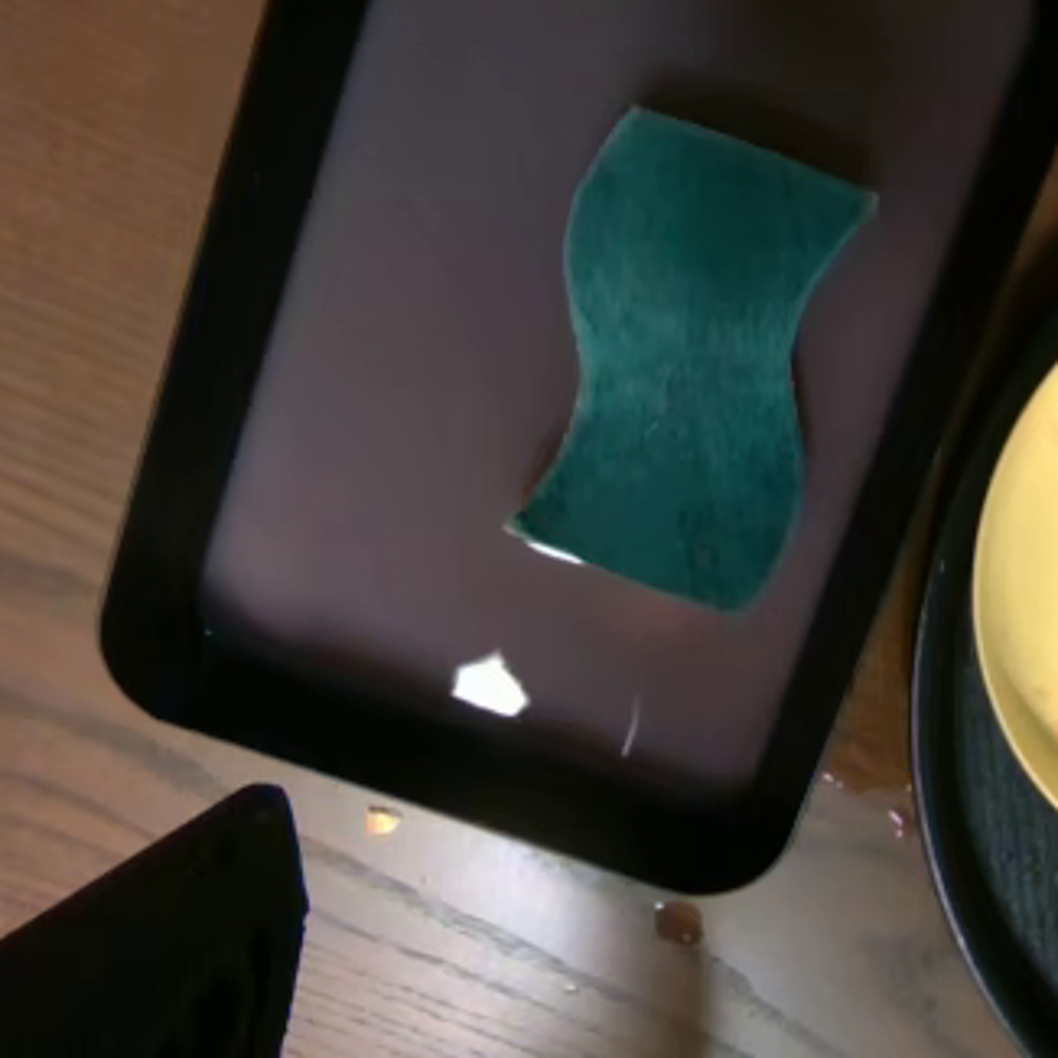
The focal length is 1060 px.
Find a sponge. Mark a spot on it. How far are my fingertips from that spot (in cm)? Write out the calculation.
Where the fingertips would meet: pixel (673, 848), depth: about 9.5 cm
Sponge: pixel (711, 226), depth: about 26.3 cm
Ahead = object depth - fingertip depth = 26.3 - 9.5 = 16.8 cm
Right of the fingertips: about 0.8 cm
Down from the fingertips: about -9.5 cm
Total distance = sqrt(ahead^2 + right^2 + down^2) = sqrt(16.8^2 + 0.8^2 + (-9.5)^2) = 19.3 cm
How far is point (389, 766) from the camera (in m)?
0.29
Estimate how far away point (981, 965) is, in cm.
30.7
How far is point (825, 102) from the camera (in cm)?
28.4
